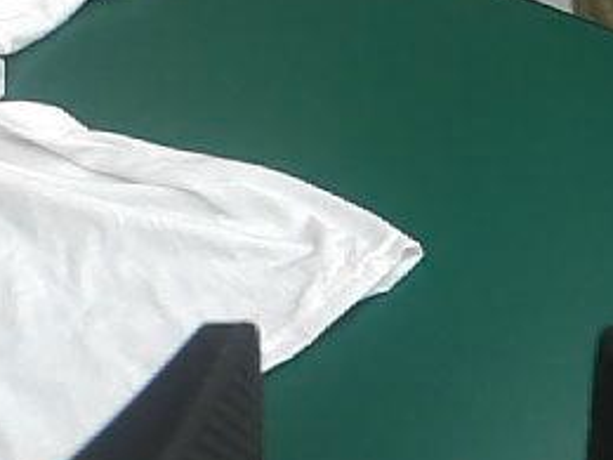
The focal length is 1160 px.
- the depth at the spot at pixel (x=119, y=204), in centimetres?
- about 69.0 cm
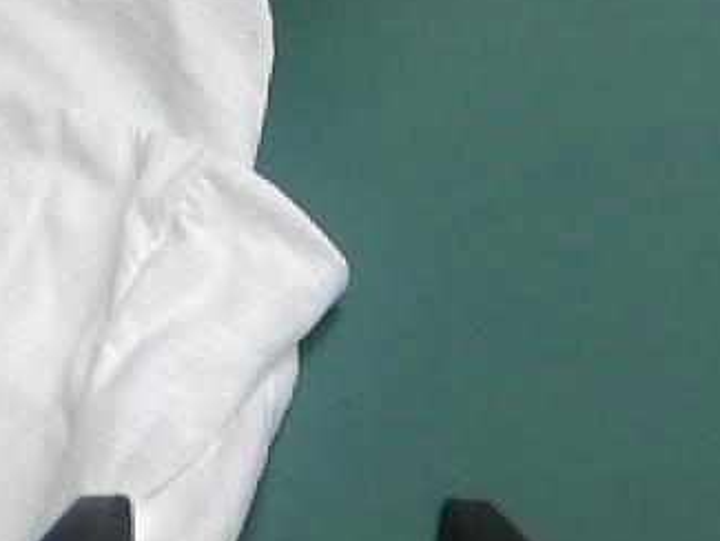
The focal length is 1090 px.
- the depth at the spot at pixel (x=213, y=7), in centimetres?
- about 48.4 cm
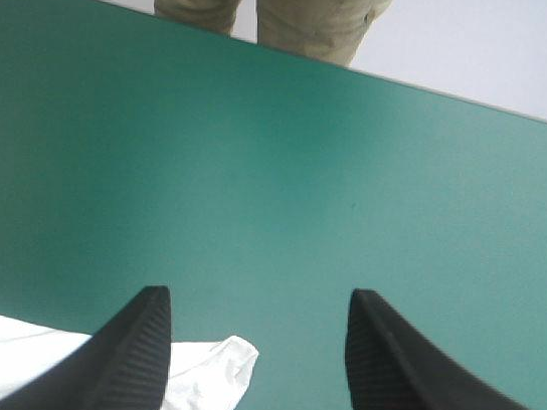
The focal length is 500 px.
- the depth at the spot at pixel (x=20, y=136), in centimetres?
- about 39.3 cm
